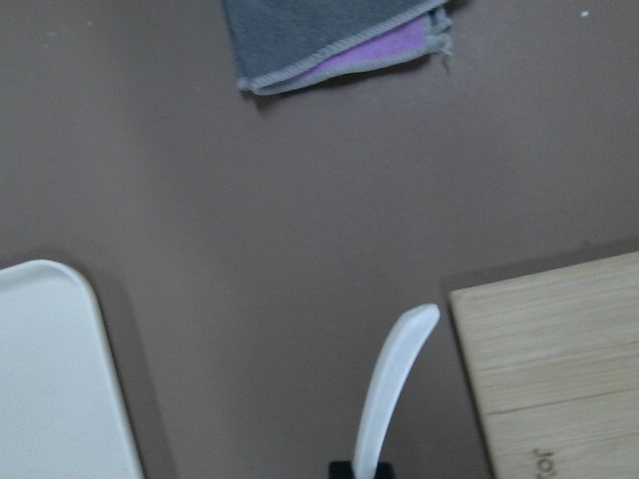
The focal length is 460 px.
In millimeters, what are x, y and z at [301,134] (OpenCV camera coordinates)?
(-12, -61, 271)

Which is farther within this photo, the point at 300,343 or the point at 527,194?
the point at 300,343

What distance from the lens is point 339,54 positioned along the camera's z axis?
0.844 ft

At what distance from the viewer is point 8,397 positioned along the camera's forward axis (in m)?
0.30

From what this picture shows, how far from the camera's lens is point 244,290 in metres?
0.28

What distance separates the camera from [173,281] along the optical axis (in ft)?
0.93

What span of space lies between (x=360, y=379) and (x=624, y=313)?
139mm

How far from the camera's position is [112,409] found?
28.8 cm

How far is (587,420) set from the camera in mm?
229

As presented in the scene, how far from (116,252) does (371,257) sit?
0.523 ft

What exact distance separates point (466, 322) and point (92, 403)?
0.23 meters

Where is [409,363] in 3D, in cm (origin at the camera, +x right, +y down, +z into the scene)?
(3.0, 4.3, 15.8)

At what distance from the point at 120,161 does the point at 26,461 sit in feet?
0.67

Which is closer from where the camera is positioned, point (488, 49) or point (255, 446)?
point (488, 49)

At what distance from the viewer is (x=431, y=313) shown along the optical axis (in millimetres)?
169

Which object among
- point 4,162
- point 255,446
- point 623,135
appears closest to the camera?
point 623,135

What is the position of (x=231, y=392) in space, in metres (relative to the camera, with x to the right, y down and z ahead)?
(-0.054, 0.093, 0.277)

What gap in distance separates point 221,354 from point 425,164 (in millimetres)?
165

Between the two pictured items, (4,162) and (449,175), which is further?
(4,162)

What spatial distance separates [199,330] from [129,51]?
0.18 metres

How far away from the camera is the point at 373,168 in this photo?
264 millimetres

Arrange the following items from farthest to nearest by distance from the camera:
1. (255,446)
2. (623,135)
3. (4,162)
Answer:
(4,162)
(255,446)
(623,135)

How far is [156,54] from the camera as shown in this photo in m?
0.29
